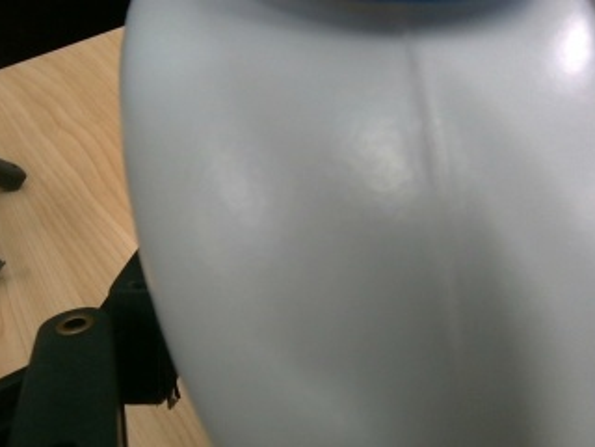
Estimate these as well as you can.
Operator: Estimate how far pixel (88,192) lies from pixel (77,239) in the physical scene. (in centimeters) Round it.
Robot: about 5 cm
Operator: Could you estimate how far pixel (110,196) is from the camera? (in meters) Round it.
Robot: about 0.33 m
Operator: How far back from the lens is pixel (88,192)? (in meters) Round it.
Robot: about 0.33 m
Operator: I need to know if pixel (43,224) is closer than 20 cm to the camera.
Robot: no
